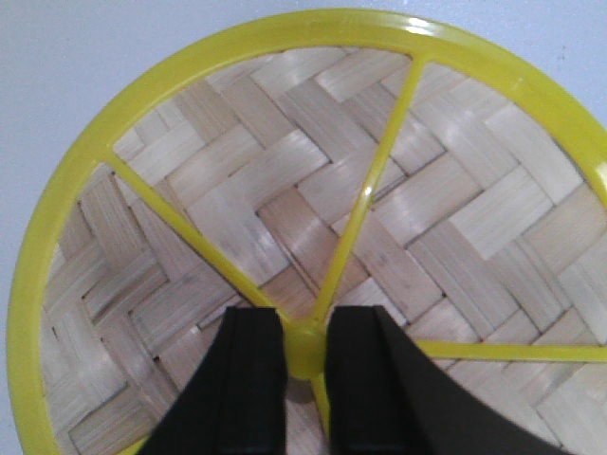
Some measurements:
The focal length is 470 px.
dist pixel (x=474, y=340) to pixel (x=473, y=42) in mm? A rough figure will do. Say it as you would aloud.
Answer:
one hundred seven millimetres
Of pixel (x=474, y=340) and pixel (x=210, y=78), which has the smaller depth?
Answer:
pixel (x=474, y=340)
Estimate how far from the lens pixel (x=334, y=195) is. Report lengths in mm. A rough figure will do. Say it as you would aloud.
Answer:
one hundred sixty-three millimetres
Estimate depth: pixel (x=463, y=80). Report lengths in mm. A rough figure will do. Say it as you would aloud.
Answer:
one hundred seventy-five millimetres
Pixel (x=146, y=327) — depth in mm? A rough figure will do. Say it as you would aloud.
Answer:
one hundred fifty-one millimetres
Estimate how far from the lens pixel (x=458, y=418) is. Report lengths in mm. A rough figure will do. Say it as you would aloud.
Answer:
seventy-three millimetres
